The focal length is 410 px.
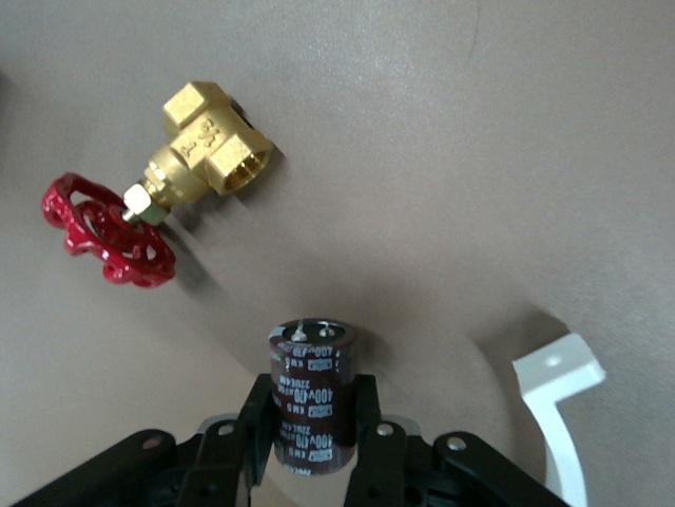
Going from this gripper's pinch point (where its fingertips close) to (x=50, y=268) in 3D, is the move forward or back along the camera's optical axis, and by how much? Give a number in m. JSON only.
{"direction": "forward", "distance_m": 0.031}

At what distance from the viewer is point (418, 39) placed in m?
0.144

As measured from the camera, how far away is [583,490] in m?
0.133

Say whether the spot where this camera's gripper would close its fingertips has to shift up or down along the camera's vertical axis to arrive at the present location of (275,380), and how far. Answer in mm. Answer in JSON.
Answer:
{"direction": "up", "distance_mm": 21}

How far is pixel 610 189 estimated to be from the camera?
0.139 metres

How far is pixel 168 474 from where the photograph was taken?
106 millimetres

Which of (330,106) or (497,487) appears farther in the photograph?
(330,106)

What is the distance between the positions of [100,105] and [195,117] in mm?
64

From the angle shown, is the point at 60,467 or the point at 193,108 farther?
the point at 60,467

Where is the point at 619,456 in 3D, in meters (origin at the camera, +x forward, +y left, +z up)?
(0.153, -0.105, -0.075)

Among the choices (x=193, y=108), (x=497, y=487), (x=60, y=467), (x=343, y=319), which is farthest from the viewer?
(x=60, y=467)

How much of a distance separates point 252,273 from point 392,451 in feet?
0.309

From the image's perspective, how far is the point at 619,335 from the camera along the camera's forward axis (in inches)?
5.73

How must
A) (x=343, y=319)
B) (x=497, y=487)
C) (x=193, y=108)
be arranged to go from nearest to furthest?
1. (x=497, y=487)
2. (x=193, y=108)
3. (x=343, y=319)

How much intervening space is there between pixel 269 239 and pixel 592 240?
0.395 feet

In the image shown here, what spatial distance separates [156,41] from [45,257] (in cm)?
11.4

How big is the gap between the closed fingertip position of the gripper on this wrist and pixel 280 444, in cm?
2.7

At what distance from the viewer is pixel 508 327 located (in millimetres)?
154

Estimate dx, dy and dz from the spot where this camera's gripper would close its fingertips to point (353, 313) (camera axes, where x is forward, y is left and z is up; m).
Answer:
(0.002, -0.016, 0.040)

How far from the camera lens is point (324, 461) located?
137mm

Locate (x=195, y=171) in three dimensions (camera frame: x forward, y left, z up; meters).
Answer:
(0.144, 0.051, 0.030)

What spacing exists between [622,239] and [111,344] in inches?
8.67

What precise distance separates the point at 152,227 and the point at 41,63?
92 millimetres

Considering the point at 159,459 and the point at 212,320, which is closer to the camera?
the point at 159,459

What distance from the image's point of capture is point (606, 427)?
0.152 meters

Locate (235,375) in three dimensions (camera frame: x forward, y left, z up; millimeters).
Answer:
(183, 47, -53)

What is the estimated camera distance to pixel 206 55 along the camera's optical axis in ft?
0.528
